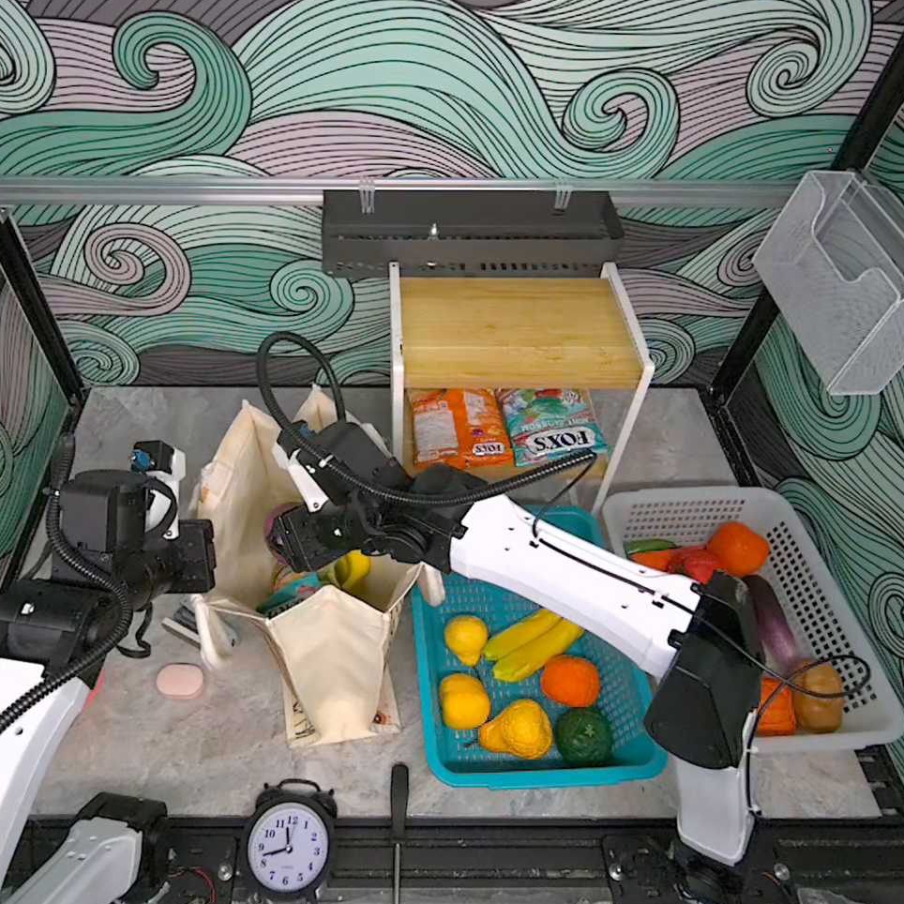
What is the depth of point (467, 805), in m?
0.801
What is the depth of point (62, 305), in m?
1.133
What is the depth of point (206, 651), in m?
0.664
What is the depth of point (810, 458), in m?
1.043
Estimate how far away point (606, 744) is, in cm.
79.6
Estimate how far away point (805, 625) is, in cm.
89.5
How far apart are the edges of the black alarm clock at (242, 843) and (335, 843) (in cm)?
10.2
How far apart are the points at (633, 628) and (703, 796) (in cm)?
22.3
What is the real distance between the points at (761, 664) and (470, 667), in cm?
42.9
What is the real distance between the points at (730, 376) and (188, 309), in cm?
96.5
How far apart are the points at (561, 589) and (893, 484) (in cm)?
65.8
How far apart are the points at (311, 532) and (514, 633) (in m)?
0.354
